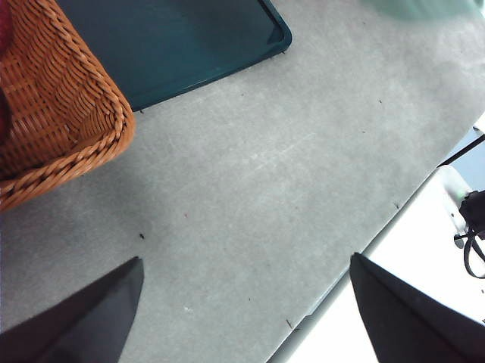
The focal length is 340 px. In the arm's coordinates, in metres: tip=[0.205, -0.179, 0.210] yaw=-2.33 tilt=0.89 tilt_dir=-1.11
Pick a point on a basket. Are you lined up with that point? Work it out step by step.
Basket: pixel (73, 119)
Going straight down, the gripper lands at: (160, 315)
Error right in the picture ≈ -0.092 m
Error up in the picture ≈ 0.146 m
Picture right, in the arm's axes = (cos(yaw), sin(yaw)) = (cos(-2.33), sin(-2.33)) = (-0.688, -0.725)
Picture up, in the arm's axes = (-sin(yaw), cos(yaw)) = (0.725, -0.688)
Move = error right · picture right + error up · picture up = -0.092 · (-0.688, -0.725) + 0.146 · (0.725, -0.688) = (0.169, -0.034) m
Target = tip + move = (0.205, -0.179) + (0.169, -0.034) = (0.374, -0.213) m
Distance to move = √(0.169² + (-0.034)²) = 0.172 m
Lined up (within 0.02 m)? 0.172 ≥ 0.02, so no
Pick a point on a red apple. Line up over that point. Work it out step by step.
Red apple: pixel (5, 17)
Going straight down, the gripper lands at: (160, 315)
Error right in the picture ≈ -0.146 m
Error up in the picture ≈ 0.191 m
Picture right, in the arm's axes = (cos(yaw), sin(yaw)) = (cos(-2.33), sin(-2.33)) = (-0.688, -0.725)
Picture up, in the arm's axes = (-sin(yaw), cos(yaw)) = (0.725, -0.688)
Move = error right · picture right + error up · picture up = -0.146 · (-0.688, -0.725) + 0.191 · (0.725, -0.688) = (0.239, -0.026) m
Target = tip + move = (0.205, -0.179) + (0.239, -0.026) = (0.444, -0.205) m
Distance to move = √(0.239² + (-0.026)²) = 0.240 m
Lined up before moving (within 0.02 m)? 0.240 ≥ 0.02, so no
